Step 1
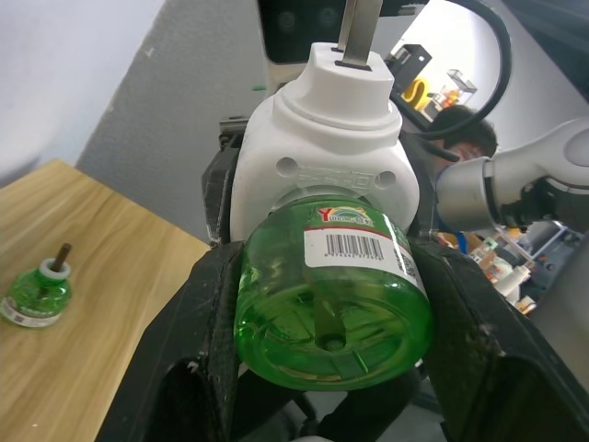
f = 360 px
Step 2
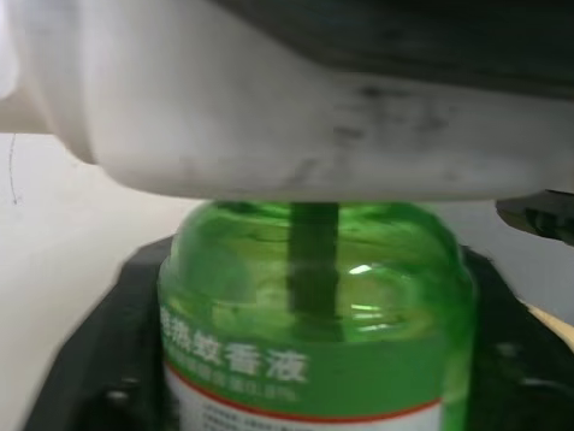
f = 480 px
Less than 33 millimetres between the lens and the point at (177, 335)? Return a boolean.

false

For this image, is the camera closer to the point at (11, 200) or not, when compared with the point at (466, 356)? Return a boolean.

false

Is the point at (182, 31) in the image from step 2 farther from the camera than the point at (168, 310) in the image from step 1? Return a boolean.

false

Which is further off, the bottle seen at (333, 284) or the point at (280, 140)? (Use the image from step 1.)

the point at (280, 140)

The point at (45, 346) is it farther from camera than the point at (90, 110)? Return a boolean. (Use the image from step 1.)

false

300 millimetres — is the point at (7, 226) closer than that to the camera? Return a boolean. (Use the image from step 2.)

true

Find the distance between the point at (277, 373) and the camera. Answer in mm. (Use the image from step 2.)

55 millimetres

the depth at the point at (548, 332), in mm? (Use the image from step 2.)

69 millimetres

